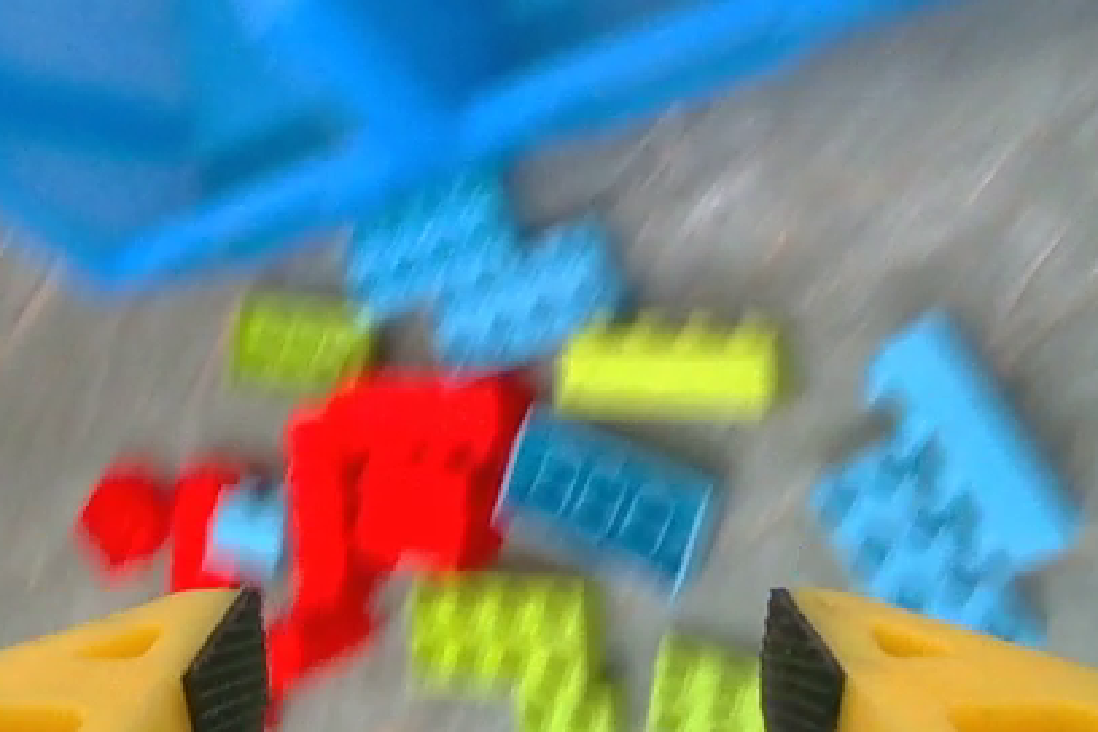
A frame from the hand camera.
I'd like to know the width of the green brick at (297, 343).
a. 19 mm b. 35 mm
b
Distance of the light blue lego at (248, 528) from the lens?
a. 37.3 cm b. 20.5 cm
a
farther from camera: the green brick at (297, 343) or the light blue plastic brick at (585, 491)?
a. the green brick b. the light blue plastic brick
a
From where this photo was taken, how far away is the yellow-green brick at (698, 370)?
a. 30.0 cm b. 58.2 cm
a
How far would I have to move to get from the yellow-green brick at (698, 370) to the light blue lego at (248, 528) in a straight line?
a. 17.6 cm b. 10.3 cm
a
